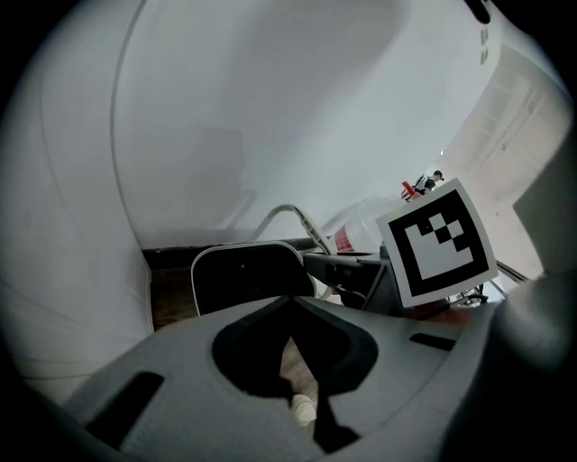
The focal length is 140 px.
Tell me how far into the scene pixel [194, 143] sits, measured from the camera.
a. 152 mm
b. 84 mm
a
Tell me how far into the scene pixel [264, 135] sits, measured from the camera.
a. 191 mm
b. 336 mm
a
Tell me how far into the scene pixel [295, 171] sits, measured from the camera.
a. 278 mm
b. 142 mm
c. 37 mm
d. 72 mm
a
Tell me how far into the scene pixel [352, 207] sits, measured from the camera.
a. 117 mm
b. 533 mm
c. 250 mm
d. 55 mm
b
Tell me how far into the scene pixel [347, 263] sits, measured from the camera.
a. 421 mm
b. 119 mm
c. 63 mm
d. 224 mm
b
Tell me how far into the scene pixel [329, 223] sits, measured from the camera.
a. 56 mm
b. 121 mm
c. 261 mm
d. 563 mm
d
